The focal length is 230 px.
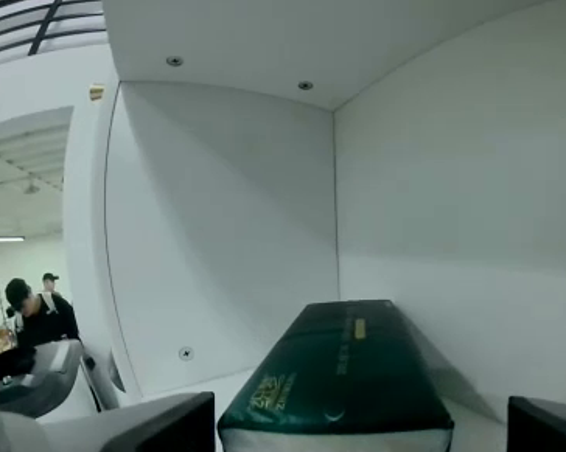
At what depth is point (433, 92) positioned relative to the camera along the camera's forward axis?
15.2cm

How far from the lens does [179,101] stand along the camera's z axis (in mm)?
232

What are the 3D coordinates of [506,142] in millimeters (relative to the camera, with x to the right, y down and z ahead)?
(124, -60, 101)

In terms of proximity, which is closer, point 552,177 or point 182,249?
point 552,177

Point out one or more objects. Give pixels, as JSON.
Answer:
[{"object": "pack", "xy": [336, 406]}]

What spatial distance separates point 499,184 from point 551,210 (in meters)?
0.035

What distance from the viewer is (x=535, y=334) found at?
7.3 cm

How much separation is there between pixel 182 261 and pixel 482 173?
0.818 ft

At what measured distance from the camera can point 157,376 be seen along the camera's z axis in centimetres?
20.0

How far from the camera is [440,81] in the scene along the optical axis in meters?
0.144

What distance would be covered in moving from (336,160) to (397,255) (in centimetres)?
14.2

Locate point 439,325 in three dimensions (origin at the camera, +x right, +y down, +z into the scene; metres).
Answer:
(0.118, 0.074, 0.142)

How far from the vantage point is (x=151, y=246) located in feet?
0.707

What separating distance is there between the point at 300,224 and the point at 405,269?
0.126 metres

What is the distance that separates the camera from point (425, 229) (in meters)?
0.159

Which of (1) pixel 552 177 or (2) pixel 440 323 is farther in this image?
(2) pixel 440 323

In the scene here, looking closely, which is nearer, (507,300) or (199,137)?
(507,300)

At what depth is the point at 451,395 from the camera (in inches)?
4.84
